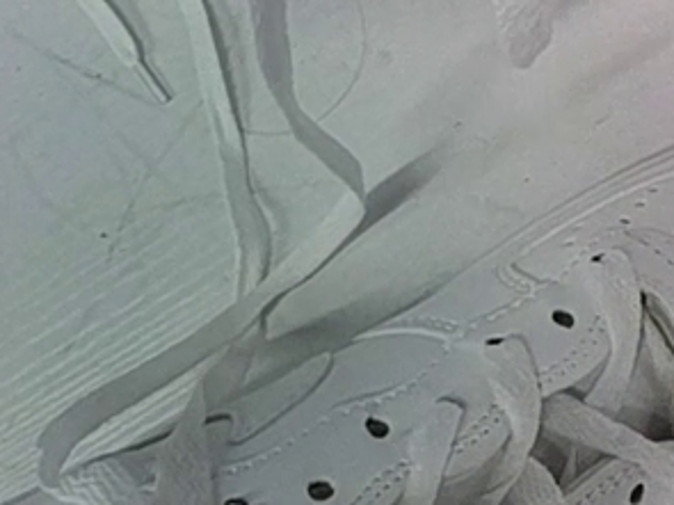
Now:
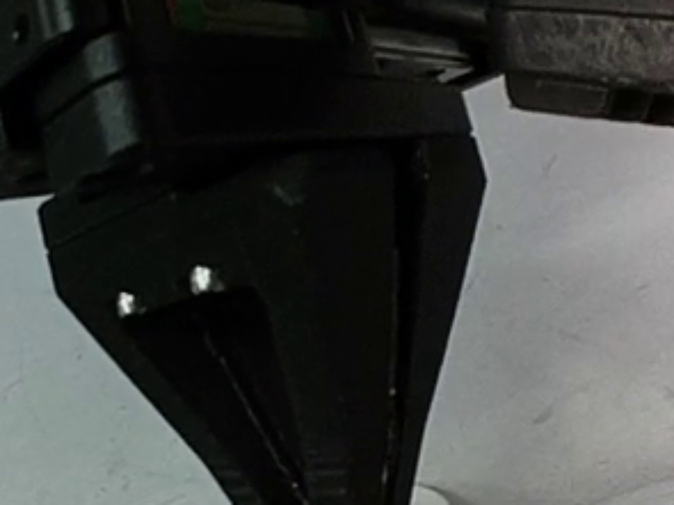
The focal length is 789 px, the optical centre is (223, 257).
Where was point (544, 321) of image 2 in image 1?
[467, 194]
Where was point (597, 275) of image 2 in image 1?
[537, 113]
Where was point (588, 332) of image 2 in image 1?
[531, 204]
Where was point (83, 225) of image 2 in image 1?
moved
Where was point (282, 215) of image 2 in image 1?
moved
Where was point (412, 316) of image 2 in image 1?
moved
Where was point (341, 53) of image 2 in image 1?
moved
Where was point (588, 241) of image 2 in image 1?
[519, 62]
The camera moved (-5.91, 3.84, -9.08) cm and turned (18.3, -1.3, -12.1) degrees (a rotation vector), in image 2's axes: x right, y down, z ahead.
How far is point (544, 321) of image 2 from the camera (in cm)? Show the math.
Match in image 1: (467, 194)
Lens distortion: too large to triangulate
Estimated depth ~ 29.1 cm
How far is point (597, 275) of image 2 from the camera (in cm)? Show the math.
Match in image 1: (537, 113)
Lens distortion: too large to triangulate
Estimated depth ~ 29.5 cm
